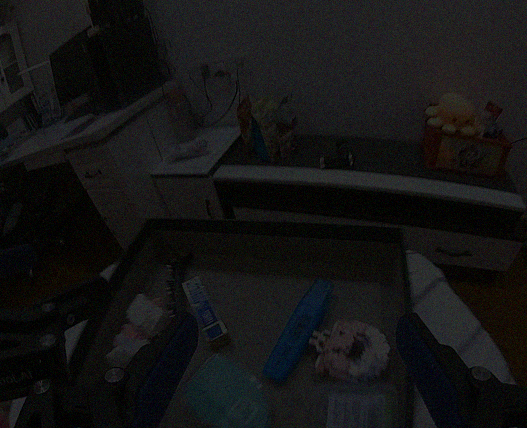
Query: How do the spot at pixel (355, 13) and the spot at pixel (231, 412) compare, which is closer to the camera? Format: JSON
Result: {"estimate": "spot at pixel (231, 412)"}
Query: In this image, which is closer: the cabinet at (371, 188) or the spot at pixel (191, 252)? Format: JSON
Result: {"estimate": "spot at pixel (191, 252)"}
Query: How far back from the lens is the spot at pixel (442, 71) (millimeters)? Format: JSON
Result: {"estimate_mm": 841}
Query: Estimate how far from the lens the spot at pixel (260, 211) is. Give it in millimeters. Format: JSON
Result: {"estimate_mm": 1106}
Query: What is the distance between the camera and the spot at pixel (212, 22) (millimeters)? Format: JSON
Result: {"estimate_mm": 1013}
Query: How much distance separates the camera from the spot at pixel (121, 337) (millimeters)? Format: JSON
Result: {"estimate_mm": 205}
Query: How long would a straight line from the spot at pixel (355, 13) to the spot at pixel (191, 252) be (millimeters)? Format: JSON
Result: {"estimate_mm": 1023}
